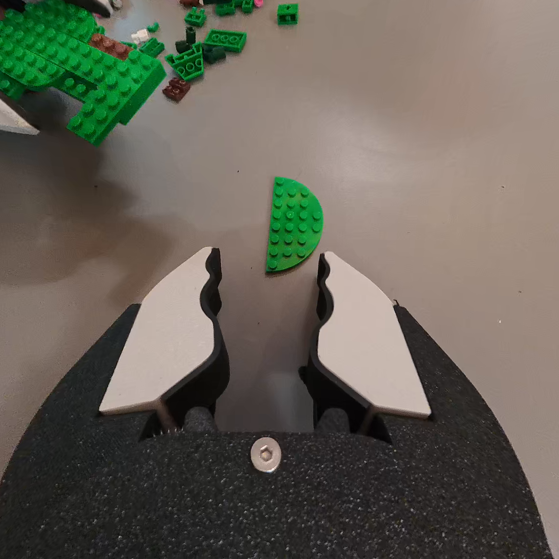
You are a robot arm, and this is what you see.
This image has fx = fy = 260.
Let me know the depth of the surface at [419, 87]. 180 mm
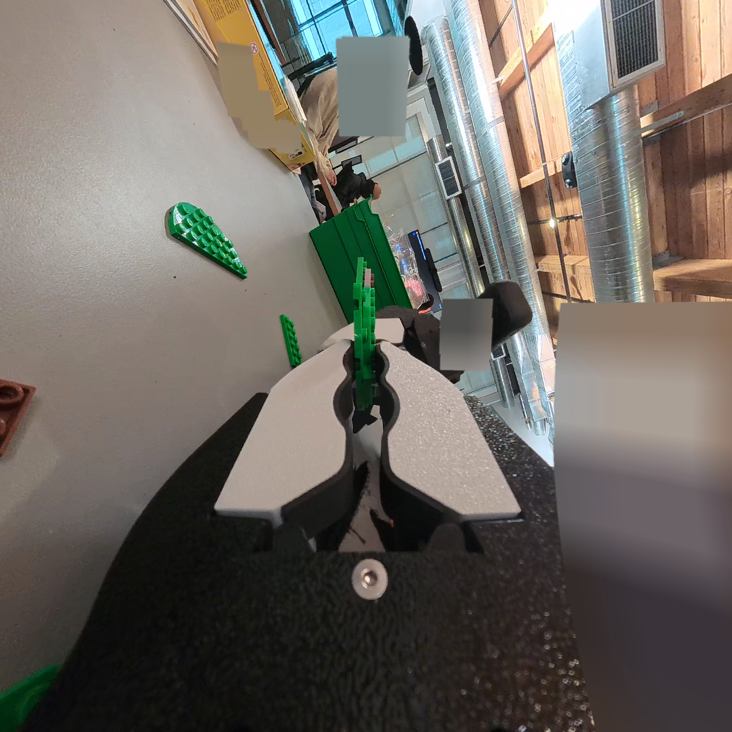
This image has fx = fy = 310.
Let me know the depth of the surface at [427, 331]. 301 mm
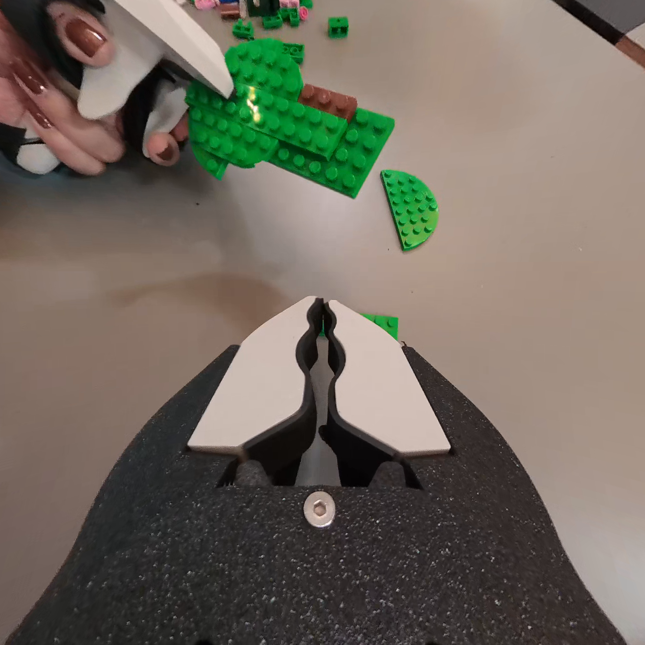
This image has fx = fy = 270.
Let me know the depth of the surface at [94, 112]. 126 mm
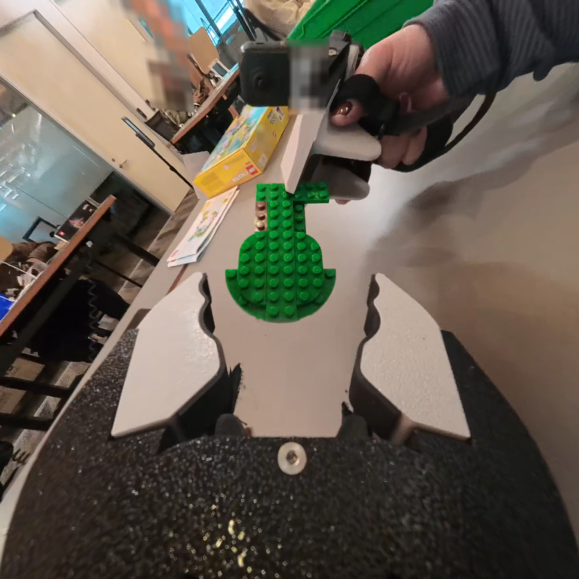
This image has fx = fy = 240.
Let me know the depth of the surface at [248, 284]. 133 mm
